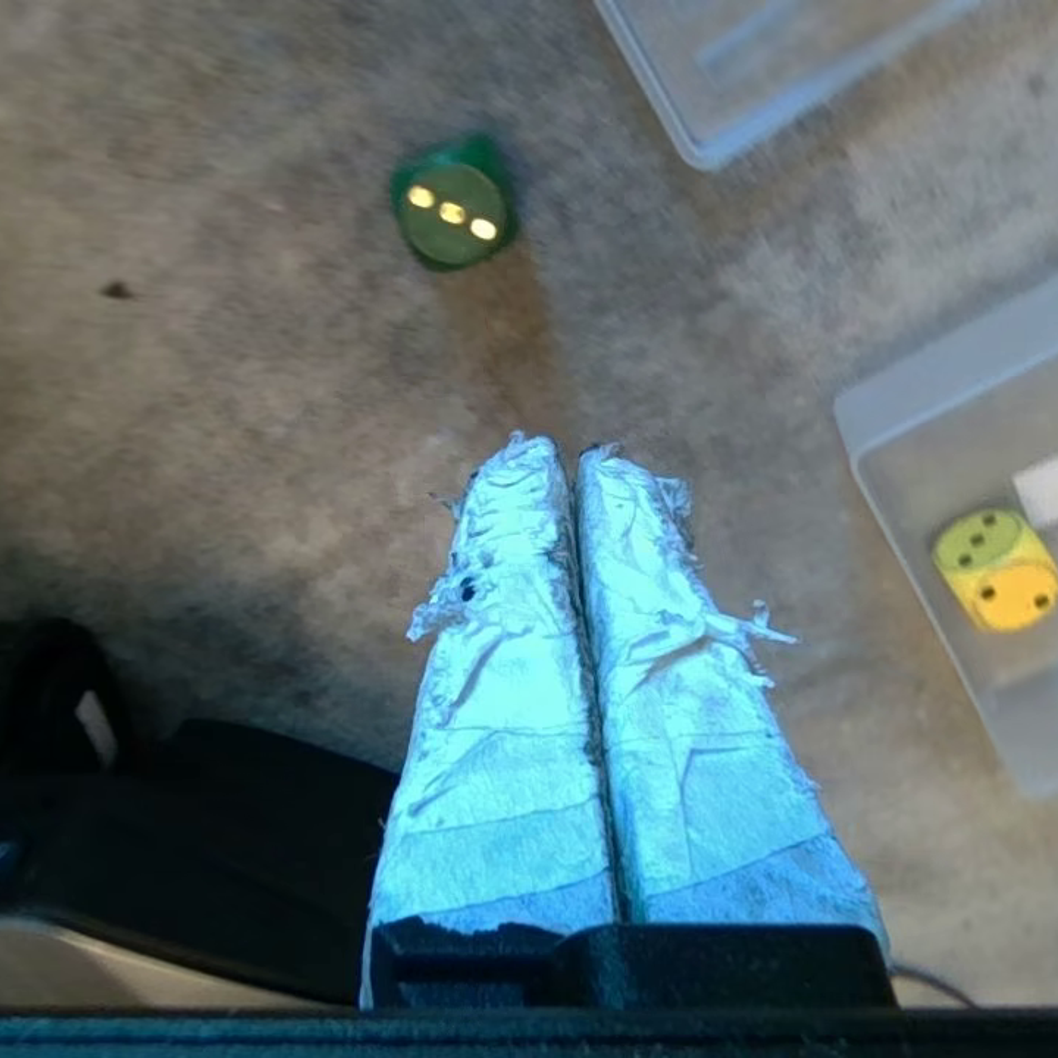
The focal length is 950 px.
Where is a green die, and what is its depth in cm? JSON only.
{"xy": [454, 210], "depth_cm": 41.2}
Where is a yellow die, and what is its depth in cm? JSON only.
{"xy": [995, 563], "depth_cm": 49.2}
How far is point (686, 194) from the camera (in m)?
0.455
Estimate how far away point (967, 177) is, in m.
0.446
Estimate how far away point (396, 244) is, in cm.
47.1
